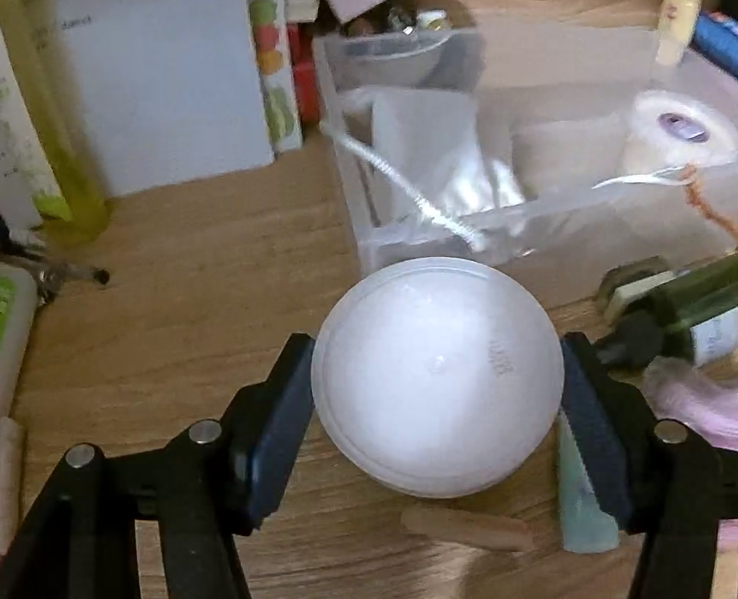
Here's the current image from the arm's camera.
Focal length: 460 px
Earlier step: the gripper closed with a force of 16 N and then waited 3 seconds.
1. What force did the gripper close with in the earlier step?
The gripper closed with a force of 16 N.
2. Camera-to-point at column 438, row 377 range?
About 108 mm
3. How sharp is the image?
Somewhat soft and blurry
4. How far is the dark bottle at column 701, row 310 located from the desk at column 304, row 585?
About 183 mm
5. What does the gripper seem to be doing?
It seems to be gripping a round white lid or lidded tub, to pick it up or put it down.
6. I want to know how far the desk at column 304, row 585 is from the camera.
About 142 mm
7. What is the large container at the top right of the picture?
A clear plastic bin
